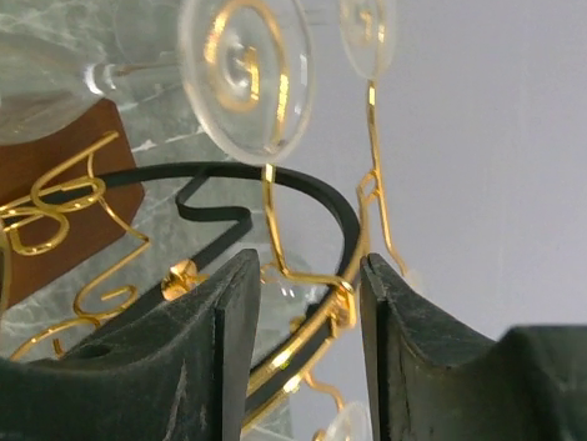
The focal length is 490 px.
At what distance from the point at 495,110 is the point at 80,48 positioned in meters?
0.37

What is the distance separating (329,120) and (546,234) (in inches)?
10.06

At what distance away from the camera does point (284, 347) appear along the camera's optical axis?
187 millimetres

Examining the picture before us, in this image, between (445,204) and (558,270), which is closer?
(558,270)

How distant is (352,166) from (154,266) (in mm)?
236

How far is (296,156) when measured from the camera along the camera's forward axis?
1.934ft

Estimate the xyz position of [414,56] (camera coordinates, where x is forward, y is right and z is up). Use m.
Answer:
(0.468, 0.118, 0.161)

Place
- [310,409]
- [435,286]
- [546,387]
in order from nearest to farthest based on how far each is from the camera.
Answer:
[546,387] → [435,286] → [310,409]

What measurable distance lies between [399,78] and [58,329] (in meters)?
0.38

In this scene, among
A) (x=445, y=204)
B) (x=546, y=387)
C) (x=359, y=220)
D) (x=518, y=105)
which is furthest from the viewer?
(x=445, y=204)

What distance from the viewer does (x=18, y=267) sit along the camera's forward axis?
37.9 cm

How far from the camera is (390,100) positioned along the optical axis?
1.632 feet

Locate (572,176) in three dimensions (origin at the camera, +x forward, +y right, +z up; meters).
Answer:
(0.423, 0.252, 0.039)

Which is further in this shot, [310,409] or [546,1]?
[310,409]

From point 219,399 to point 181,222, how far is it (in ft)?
1.47

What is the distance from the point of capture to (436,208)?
1.670ft

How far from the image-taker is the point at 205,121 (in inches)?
5.80

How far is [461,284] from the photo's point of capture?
0.52 metres

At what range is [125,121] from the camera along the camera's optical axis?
451 millimetres

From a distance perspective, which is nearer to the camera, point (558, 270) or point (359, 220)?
point (359, 220)

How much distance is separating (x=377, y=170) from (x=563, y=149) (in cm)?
21.7

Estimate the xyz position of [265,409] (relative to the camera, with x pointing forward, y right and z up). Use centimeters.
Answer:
(18.1, -1.0, -6.8)

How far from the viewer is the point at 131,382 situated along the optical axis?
1.95 inches
